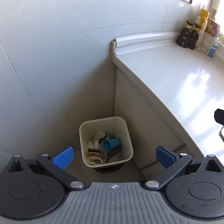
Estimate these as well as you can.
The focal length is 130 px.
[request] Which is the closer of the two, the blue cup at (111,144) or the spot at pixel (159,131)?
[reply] spot at pixel (159,131)
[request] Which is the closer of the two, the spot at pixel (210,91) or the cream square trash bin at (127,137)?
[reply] spot at pixel (210,91)
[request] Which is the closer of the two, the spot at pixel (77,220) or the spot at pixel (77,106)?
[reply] spot at pixel (77,220)
